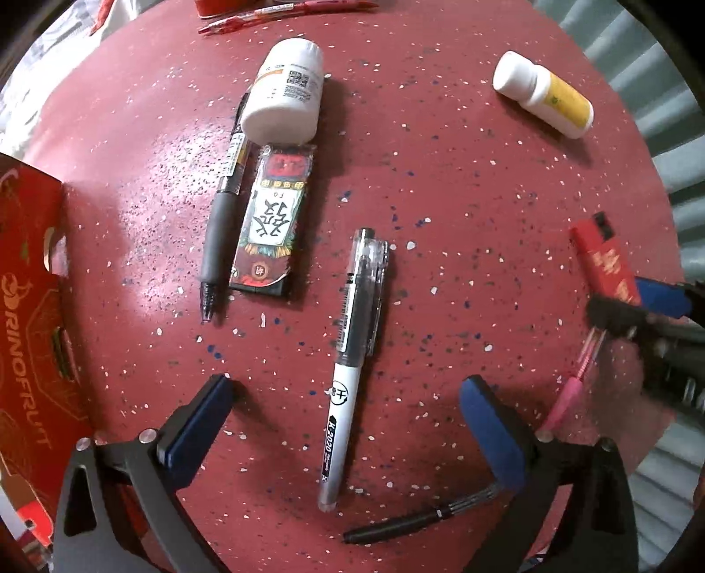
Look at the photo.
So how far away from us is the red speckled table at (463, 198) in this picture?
I'd say 11.0 cm.
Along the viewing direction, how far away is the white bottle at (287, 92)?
The white bottle at (287, 92) sits about 7.9 cm away.
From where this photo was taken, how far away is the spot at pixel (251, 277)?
9.8 cm.
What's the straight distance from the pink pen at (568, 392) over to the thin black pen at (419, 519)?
Straight line: 10.8 cm.
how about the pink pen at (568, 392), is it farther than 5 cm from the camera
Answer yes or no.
Yes
